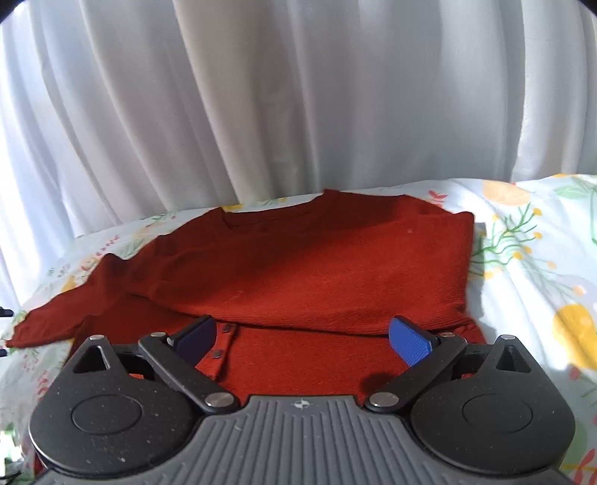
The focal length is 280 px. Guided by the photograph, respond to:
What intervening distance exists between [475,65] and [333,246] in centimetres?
35.9

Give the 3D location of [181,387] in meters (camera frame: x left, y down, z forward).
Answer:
(0.031, 0.034, 0.061)

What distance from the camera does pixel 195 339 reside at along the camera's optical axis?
0.354ft

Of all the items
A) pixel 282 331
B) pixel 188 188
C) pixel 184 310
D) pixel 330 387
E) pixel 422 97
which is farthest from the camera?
pixel 188 188

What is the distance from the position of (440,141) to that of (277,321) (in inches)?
15.06

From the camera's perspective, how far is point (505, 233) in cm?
24.3

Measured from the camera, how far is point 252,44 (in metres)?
0.320

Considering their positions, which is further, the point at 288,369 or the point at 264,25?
the point at 264,25

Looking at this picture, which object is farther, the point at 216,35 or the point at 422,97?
the point at 422,97

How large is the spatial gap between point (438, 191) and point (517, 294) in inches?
7.68

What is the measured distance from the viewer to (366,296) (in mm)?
237

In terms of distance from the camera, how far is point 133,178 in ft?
1.679

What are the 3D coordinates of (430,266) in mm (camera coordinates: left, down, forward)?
(-117, 11, 234)

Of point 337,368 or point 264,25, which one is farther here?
point 264,25

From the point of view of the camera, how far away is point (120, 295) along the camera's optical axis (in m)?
0.353

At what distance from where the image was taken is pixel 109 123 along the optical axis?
0.419 metres

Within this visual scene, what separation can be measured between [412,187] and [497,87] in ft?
0.762

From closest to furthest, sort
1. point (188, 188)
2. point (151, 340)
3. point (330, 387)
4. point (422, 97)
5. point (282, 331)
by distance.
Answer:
1. point (151, 340)
2. point (330, 387)
3. point (282, 331)
4. point (422, 97)
5. point (188, 188)

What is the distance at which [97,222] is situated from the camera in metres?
0.602

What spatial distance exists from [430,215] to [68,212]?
0.873 m

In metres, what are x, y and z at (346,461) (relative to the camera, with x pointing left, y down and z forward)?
(-0.008, 0.037, 0.040)

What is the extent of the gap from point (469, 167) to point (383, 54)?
243mm

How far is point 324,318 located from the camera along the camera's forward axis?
0.233m
